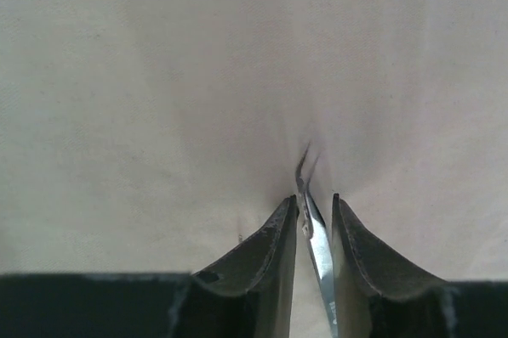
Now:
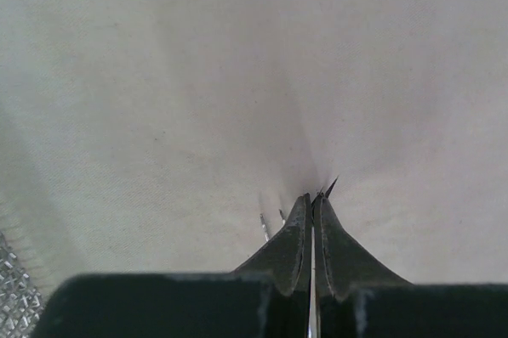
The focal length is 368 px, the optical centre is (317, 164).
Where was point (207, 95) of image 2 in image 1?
[192, 114]
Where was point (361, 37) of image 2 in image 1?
[347, 64]
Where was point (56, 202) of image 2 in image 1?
[7, 227]
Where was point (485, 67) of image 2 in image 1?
[451, 97]
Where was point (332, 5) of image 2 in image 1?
[322, 32]
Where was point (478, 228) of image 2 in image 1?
[437, 242]
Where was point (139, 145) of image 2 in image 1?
[114, 164]
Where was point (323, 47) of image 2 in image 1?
[311, 72]
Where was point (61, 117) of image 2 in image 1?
[23, 132]
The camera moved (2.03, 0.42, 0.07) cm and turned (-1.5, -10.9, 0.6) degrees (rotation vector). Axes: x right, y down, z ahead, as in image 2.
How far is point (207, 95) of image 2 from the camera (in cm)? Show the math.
In image 1: (192, 114)
Lens distortion: small
Corrected for the turn = (192, 114) rotated by (1.5, 10.9, -0.6) degrees = (265, 107)
Parallax in x = 265 − 207 = 58 px
Pixels from centre = 265 − 317 = -52 px
Depth = (focal length × move right − pixels from centre × move ahead) ÷ parallax = (368 × 2.03 − (-52) × 0.07) ÷ 58 = (747.04 − (-3.64)) ÷ 58 = 750.68 ÷ 58 = 12.9 cm
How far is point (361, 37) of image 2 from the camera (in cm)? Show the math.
In image 1: (347, 64)
Lens distortion: small
Corrected for the turn = (347, 64) rotated by (1.5, 10.9, -0.6) degrees = (419, 49)
Parallax in x = 419 − 361 = 58 px
Pixels from centre = 419 − 317 = 102 px
Depth = (focal length × move right − pixels from centre × move ahead) ÷ parallax = (368 × 2.03 − 102 × 0.07) ÷ 58 = (747.04 − 7.14) ÷ 58 = 739.9 ÷ 58 = 12.8 cm
